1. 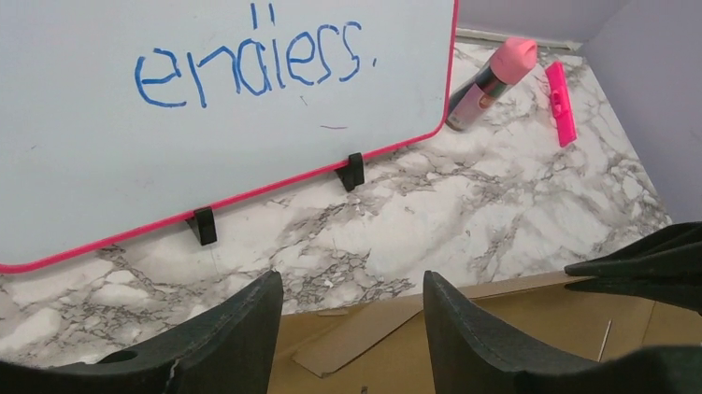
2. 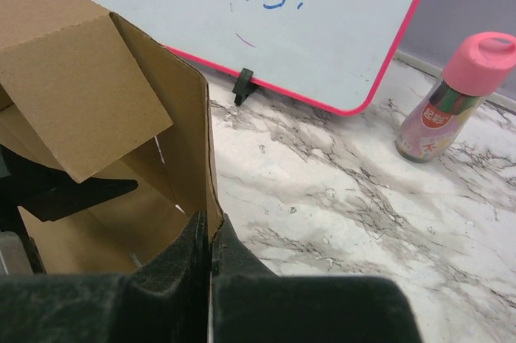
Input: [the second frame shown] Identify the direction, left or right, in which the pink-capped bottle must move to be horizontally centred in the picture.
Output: left
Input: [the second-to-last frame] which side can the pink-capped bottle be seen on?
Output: right
